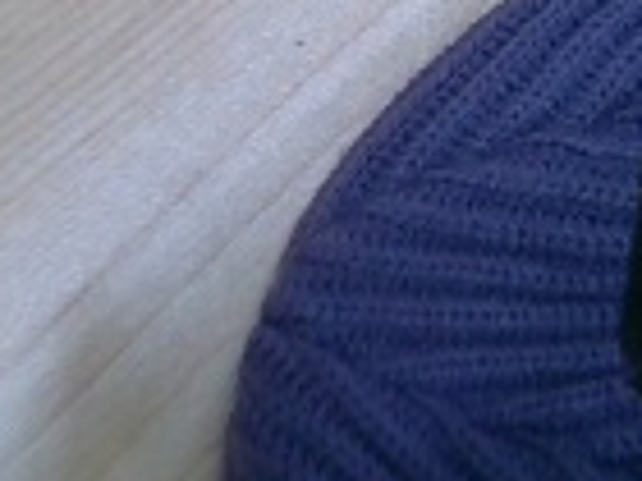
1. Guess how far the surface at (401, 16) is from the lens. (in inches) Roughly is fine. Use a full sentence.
From the lens, the surface at (401, 16) is about 7 inches away.
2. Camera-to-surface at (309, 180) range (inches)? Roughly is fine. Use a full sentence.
The surface at (309, 180) lies at roughly 6 inches from the camera.
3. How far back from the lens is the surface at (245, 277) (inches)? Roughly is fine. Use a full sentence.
Measured from the camera, the surface at (245, 277) is 6 inches away.
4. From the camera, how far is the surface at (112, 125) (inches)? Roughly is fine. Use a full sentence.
Along the camera's viewing axis, the surface at (112, 125) is 6 inches out.
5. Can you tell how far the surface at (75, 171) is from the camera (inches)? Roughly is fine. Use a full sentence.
The distance between the lens and the surface at (75, 171) is 6 inches.
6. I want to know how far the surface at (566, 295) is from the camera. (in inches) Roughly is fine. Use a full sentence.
The distance from the camera to the surface at (566, 295) is 6 inches.
